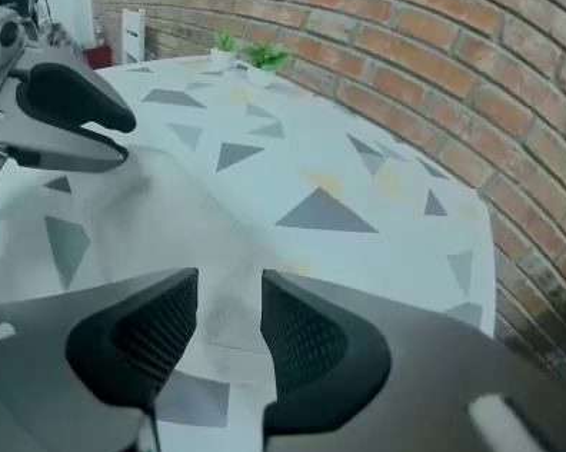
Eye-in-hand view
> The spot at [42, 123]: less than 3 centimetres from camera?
No
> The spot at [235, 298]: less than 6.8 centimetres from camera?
No
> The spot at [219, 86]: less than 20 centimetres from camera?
No
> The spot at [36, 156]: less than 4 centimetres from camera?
No
